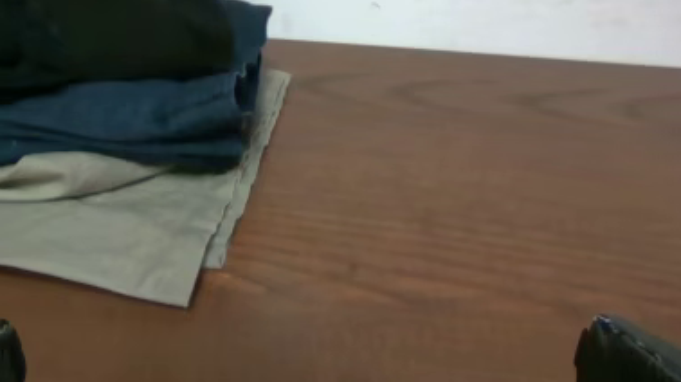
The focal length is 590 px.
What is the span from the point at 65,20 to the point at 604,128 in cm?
42.0

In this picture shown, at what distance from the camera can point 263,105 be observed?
0.475 m

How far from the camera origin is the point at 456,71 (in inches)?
22.28

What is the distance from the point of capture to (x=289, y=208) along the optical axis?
1.248 ft

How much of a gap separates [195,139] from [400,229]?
138 mm

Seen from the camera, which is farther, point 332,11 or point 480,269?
point 332,11

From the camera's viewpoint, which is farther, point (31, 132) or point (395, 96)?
point (395, 96)

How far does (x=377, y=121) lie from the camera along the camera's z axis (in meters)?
0.477

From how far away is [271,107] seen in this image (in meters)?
0.476

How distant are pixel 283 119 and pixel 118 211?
6.74 inches

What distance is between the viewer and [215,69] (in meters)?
0.384

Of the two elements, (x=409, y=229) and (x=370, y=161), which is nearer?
(x=409, y=229)

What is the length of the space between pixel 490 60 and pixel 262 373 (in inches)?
16.70

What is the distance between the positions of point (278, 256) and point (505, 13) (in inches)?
14.79

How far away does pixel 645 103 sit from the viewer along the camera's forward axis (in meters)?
0.542

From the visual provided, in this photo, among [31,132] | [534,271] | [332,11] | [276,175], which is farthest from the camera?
[332,11]

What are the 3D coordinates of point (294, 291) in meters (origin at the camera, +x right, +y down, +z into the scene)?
(-0.026, 0.054, 0.324)

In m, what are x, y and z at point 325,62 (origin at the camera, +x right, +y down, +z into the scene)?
(-0.016, -0.125, 0.559)

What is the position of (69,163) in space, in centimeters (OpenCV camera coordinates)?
(-15.7, -1.6, 32.7)

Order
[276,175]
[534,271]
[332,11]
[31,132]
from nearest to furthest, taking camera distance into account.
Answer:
[31,132] < [534,271] < [276,175] < [332,11]

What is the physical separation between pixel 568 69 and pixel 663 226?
0.786ft

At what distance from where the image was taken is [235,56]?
404mm

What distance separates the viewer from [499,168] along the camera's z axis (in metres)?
0.435
